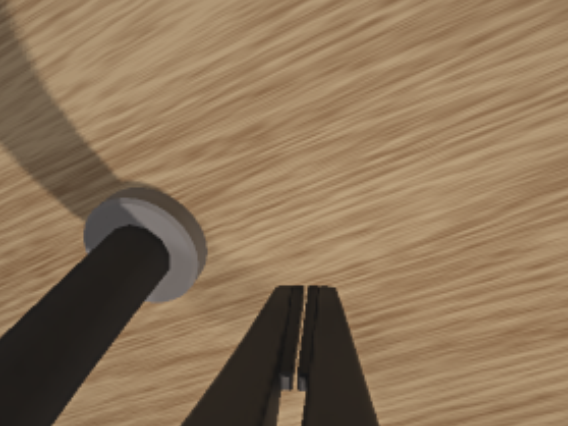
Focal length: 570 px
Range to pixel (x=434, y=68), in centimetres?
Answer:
32.5 cm
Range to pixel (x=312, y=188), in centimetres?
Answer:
38.6 cm
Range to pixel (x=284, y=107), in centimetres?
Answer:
36.4 cm
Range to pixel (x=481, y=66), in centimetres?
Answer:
31.7 cm
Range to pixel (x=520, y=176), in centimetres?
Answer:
34.1 cm
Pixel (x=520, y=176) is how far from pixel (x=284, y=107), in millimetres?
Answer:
156 mm
